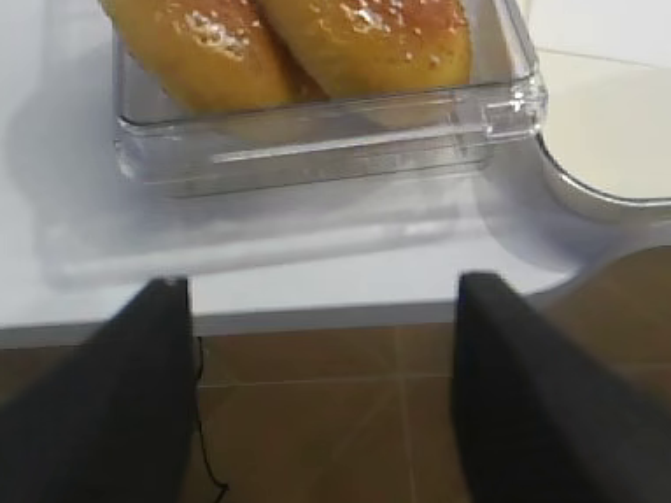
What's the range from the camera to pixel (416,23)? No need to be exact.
approximately 26 centimetres
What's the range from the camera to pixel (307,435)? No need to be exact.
approximately 108 centimetres
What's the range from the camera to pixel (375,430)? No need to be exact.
approximately 108 centimetres
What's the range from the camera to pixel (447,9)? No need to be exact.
approximately 27 centimetres
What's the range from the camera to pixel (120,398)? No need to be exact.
approximately 8 centimetres
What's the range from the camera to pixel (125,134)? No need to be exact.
approximately 26 centimetres
